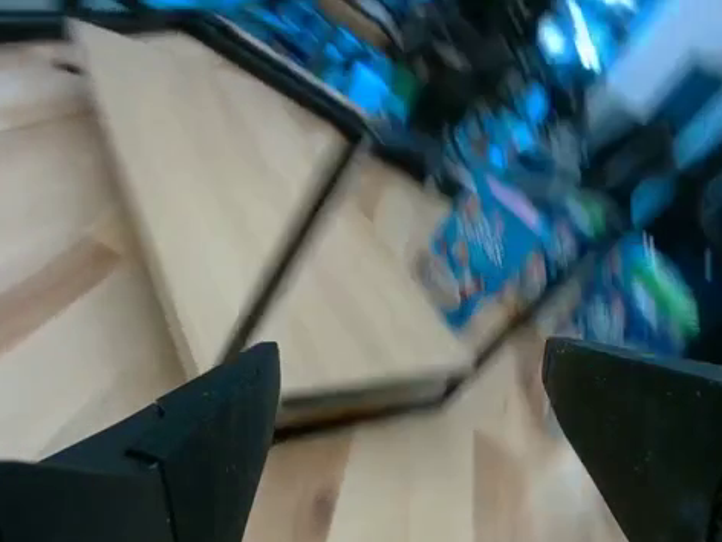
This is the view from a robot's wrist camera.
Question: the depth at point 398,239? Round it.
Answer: 57 centimetres

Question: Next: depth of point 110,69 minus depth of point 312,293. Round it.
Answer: 8 centimetres

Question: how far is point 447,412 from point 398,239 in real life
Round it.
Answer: 24 centimetres

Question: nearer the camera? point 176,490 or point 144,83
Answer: point 176,490

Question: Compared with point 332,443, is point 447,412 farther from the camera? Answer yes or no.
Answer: yes

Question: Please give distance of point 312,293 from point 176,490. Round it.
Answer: 26 centimetres

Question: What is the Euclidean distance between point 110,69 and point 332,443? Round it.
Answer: 34 centimetres

